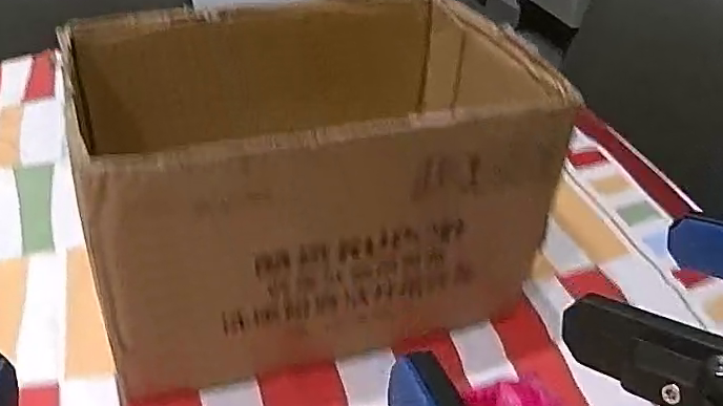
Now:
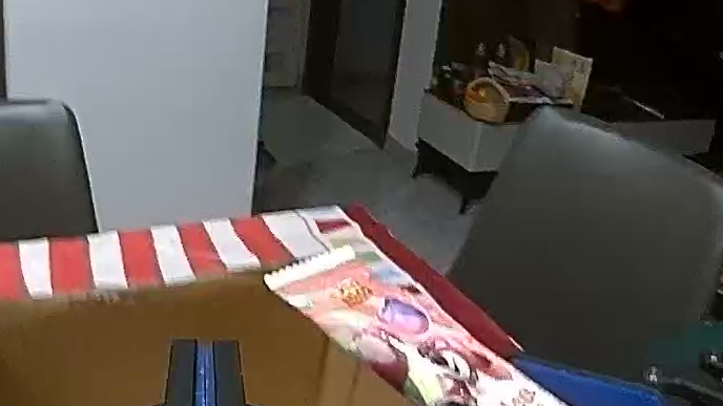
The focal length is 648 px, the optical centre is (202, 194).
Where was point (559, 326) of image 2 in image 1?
[657, 150]
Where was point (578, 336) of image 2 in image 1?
[676, 160]
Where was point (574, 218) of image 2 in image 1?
[668, 40]
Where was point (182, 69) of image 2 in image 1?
out of view
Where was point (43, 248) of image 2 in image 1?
hidden
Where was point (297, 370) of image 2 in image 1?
[395, 113]
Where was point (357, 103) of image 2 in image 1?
out of view
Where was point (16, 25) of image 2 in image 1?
out of view
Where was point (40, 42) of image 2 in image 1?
out of view
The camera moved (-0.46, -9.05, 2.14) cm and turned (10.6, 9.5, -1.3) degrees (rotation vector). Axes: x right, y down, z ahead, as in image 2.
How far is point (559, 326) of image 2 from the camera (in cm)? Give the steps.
In image 1: (657, 150)
Lens distortion: too large to triangulate
Depth ≈ 79.8 cm
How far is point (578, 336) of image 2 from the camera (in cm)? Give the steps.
In image 1: (676, 160)
Lens distortion: too large to triangulate
Depth ≈ 76.9 cm
